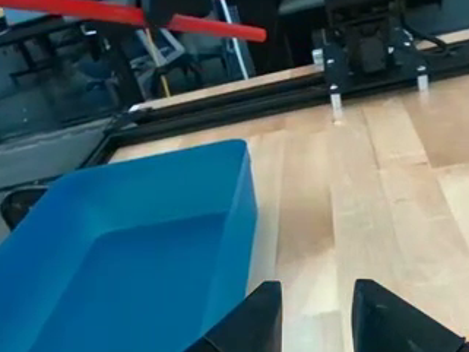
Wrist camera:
1. From the tips of the fingers, how far is it to the blue bin at (97, 288)?
approx. 13.0 inches
